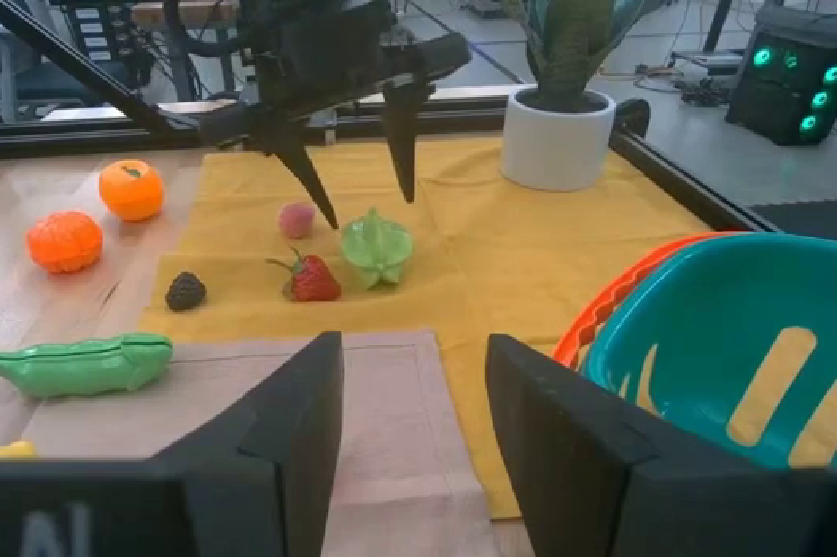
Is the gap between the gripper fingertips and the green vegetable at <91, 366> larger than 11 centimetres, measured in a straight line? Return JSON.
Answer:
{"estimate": true}
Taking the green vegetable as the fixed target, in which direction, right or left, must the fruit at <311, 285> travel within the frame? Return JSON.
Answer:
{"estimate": "left"}
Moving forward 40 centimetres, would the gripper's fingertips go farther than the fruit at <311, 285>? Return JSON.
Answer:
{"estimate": true}
